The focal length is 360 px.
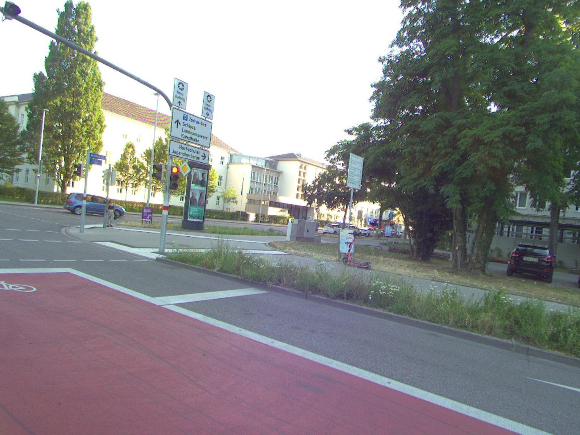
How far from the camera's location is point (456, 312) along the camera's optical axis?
266 inches

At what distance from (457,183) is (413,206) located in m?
5.63

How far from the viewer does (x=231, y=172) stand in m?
76.3

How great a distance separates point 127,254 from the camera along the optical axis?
1177 centimetres

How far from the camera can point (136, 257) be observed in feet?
37.5

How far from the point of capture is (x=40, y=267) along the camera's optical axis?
25.5 ft

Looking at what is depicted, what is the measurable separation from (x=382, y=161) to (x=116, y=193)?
162ft

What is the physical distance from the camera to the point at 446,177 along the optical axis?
52.6ft

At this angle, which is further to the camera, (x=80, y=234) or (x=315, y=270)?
(x=80, y=234)

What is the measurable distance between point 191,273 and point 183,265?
79 centimetres

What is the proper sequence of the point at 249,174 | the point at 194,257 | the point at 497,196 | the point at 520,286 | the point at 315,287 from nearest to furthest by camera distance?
the point at 315,287
the point at 194,257
the point at 520,286
the point at 497,196
the point at 249,174

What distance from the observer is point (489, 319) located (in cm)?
642

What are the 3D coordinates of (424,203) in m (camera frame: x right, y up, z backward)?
(7.53, 0.76, -19.95)

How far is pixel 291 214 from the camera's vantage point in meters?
75.3

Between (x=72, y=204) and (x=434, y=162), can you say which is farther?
(x=72, y=204)

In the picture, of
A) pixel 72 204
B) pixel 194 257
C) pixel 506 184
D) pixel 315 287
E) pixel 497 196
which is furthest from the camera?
pixel 72 204

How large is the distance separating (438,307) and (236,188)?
70148mm

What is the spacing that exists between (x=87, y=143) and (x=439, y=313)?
4196 centimetres

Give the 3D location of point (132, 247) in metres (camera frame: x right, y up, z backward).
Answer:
(-5.84, -1.07, -13.32)

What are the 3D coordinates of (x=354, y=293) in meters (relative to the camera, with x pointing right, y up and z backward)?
(1.43, -1.62, -7.85)

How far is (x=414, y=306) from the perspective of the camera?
23.7ft

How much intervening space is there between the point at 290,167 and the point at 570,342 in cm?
7491

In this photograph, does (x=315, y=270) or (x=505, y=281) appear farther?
(x=505, y=281)
